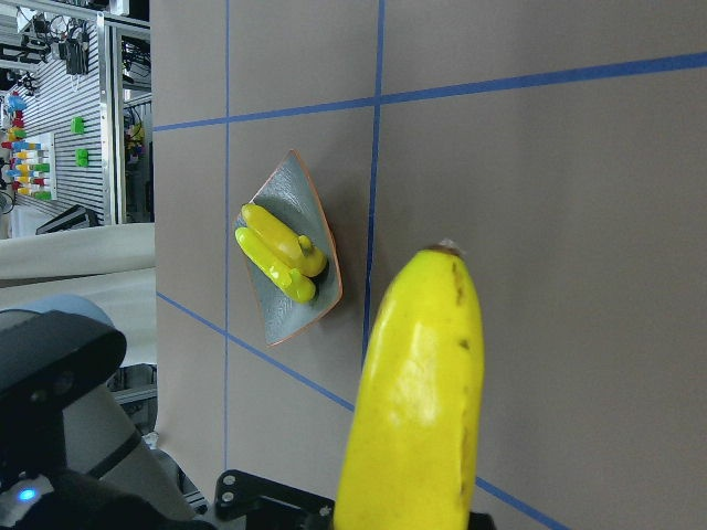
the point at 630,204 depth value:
40 centimeters
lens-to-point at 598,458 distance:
43 centimeters
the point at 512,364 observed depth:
49 centimeters
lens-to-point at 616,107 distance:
40 centimeters
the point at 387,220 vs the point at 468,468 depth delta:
47 centimeters
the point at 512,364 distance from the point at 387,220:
22 centimeters
